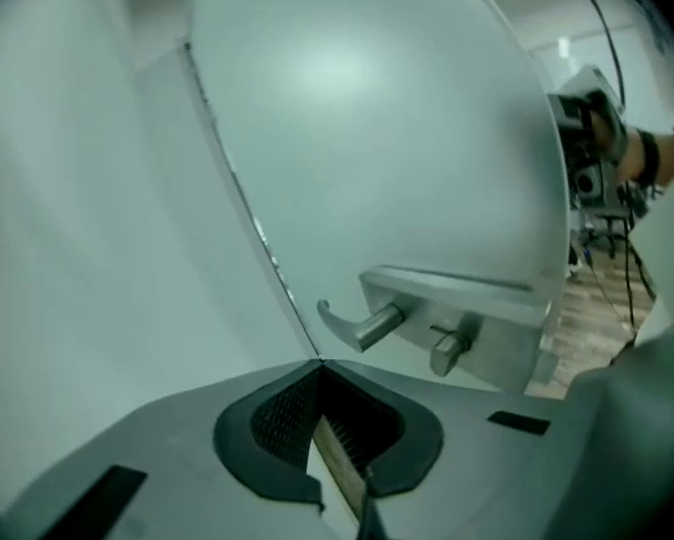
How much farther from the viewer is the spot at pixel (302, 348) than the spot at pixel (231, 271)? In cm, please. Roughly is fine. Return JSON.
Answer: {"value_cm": 21}
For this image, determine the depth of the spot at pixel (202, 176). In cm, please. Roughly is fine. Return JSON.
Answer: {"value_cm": 63}
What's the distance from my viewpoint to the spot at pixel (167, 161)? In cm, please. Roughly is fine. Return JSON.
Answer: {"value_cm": 53}
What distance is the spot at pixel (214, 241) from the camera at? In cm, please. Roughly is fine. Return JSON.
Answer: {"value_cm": 68}
